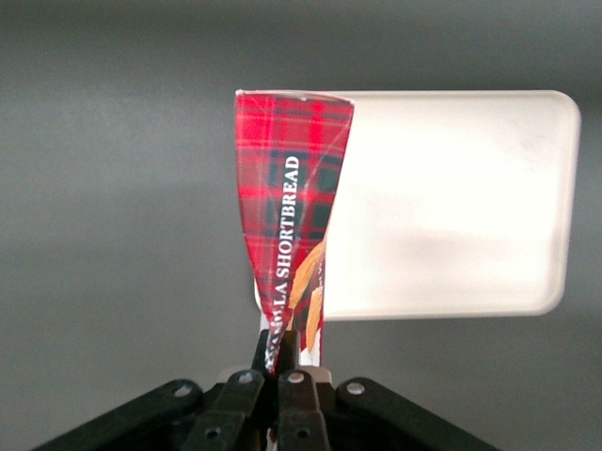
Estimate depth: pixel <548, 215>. Maybe 43.1 cm.
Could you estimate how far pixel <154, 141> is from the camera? Somewhere near 41.4 cm.
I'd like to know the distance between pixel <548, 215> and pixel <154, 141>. Roughly 46.9 cm.
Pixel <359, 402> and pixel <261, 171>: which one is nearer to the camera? Pixel <359, 402> is closer.
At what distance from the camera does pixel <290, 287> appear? Pixel <290, 287> sits about 13.6 cm away.
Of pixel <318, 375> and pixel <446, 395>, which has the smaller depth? It's pixel <318, 375>.
